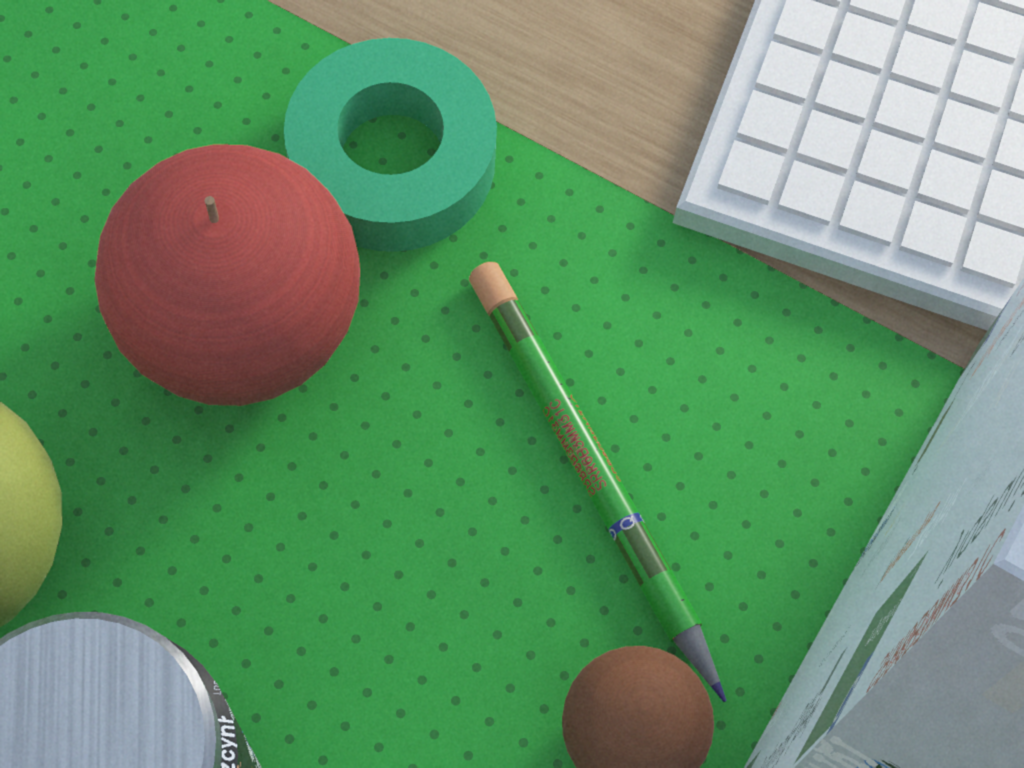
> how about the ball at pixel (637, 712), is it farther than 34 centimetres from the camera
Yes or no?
Yes
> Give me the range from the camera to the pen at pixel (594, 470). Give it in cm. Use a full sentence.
The photo places the pen at pixel (594, 470) at a depth of 50.6 centimetres.
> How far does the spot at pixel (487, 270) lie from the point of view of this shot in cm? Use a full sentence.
Measured from the camera, the spot at pixel (487, 270) is 52.8 centimetres away.
